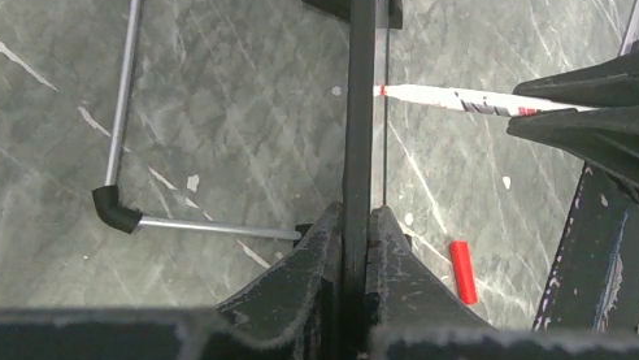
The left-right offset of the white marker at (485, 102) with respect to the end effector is 2 inches to the right.
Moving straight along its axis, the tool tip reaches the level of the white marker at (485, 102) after 4 inches.
